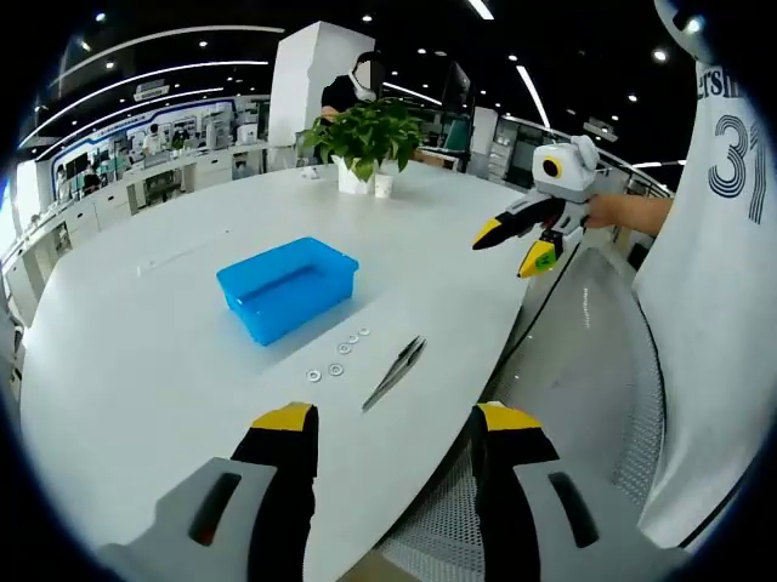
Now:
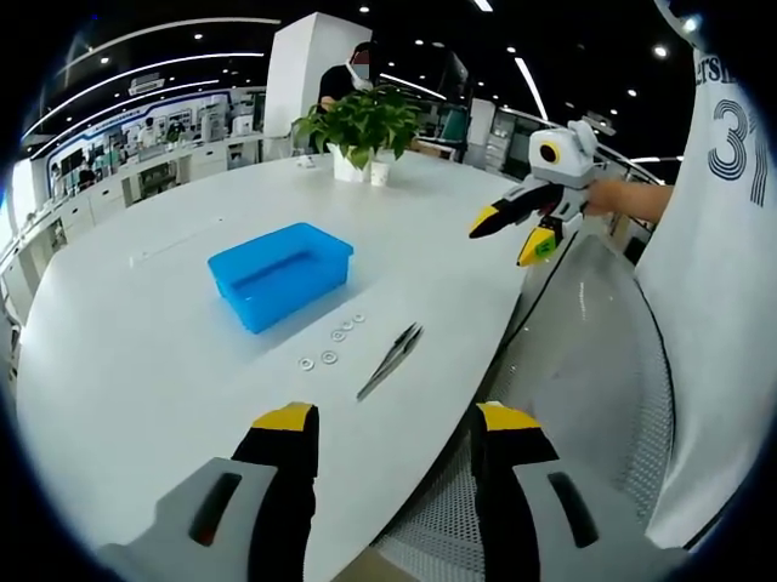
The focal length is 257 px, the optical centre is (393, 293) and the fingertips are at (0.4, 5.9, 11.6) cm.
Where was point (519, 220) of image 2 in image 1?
[521, 232]
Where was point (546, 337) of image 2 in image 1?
[547, 348]
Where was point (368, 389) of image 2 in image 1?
[373, 400]
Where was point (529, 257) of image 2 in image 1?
[530, 270]
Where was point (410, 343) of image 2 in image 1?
[414, 356]
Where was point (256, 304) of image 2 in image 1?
[265, 317]
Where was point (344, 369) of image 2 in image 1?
[349, 381]
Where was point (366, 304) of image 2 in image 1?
[370, 318]
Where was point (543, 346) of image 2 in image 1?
[543, 356]
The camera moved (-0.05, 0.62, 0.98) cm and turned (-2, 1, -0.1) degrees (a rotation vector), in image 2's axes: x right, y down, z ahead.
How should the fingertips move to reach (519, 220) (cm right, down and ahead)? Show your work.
Same point in image 1: (521, 232)
Lens distortion: too large to triangulate
Depth by eye ≈ 28.0 cm
Right of the camera ≈ 15.4 cm
Down from the camera ≈ -9.1 cm
Offset = (right, down, depth) - fingertips = (15.4, -9.1, 28.0) - (0.4, 5.9, 11.6) = (15.0, -15.0, 16.4) cm
Between the fingers? no
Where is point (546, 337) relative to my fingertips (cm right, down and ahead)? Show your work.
Same point in image 1: (547, 348)
Lens distortion: too large to triangulate
Depth by eye ≈ 27.9 cm
Right of the camera ≈ 19.3 cm
Down from the camera ≈ 5.5 cm
Offset = (right, down, depth) - fingertips = (19.3, 5.5, 27.9) - (0.4, 5.9, 11.6) = (18.9, -0.4, 16.3) cm
Between the fingers? no
